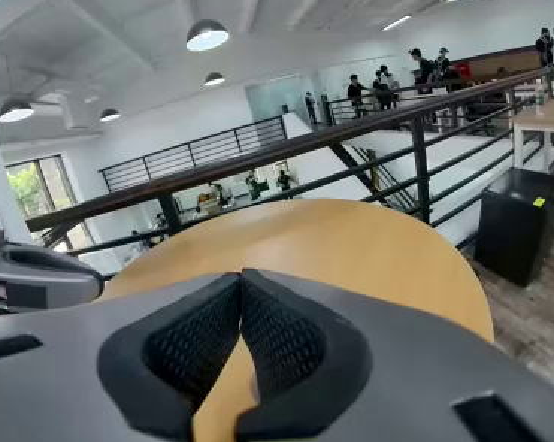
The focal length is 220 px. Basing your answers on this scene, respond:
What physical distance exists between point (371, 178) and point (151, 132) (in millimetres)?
6239

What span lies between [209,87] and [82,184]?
15.566 ft

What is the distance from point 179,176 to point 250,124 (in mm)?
5844

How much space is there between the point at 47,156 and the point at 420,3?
421.15 inches

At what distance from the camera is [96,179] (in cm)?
568.9

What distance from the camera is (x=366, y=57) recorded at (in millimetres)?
5785

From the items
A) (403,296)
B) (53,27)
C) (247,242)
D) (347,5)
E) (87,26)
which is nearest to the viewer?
(403,296)

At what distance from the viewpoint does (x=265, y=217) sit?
2.951ft

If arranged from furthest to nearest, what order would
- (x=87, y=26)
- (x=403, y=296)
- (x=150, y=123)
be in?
(x=150, y=123)
(x=87, y=26)
(x=403, y=296)

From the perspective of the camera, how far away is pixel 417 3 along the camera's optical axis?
12.624 feet

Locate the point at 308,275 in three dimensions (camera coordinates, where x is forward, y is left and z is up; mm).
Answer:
(561, -75, -132)

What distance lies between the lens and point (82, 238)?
479.5 cm

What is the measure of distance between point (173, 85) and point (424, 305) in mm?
6805

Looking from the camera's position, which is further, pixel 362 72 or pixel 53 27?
pixel 362 72

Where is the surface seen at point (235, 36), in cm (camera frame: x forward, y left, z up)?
(477.3, 105.6, 501.9)

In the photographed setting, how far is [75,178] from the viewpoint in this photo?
4.794 m

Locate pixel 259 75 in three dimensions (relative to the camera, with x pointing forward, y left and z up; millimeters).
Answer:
(5478, 431, 4081)

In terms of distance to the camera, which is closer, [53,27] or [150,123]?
[53,27]

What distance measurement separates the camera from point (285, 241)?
2.353ft

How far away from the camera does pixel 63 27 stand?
172.2 cm

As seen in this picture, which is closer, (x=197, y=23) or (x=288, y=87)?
(x=197, y=23)

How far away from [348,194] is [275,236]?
9.058 feet

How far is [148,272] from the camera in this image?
0.702 meters
